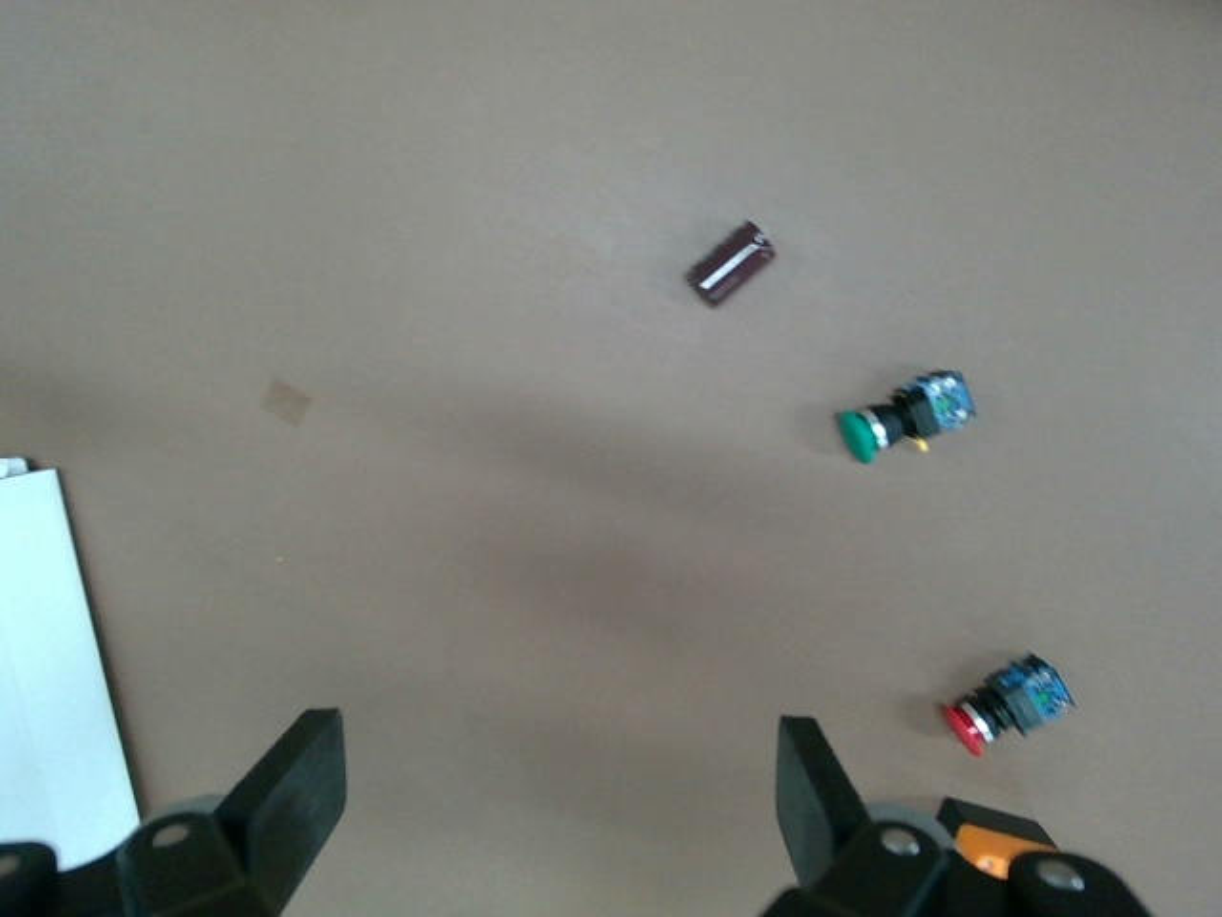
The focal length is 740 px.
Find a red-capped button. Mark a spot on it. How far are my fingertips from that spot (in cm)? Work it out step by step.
Where the fingertips would meet: pixel (567, 730), depth: about 16.4 cm
Red-capped button: pixel (1003, 702), depth: about 51.4 cm
Ahead = object depth - fingertip depth = 51.4 - 16.4 = 35.0 cm
Right of the fingertips: about 28.2 cm
Down from the fingertips: about 10.9 cm
Distance = sqrt(ahead^2 + right^2 + down^2) = sqrt(35.0^2 + 28.2^2 + 10.9^2) = 46.2 cm
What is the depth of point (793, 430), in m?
0.507
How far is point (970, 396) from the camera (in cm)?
47.6
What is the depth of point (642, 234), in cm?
48.7
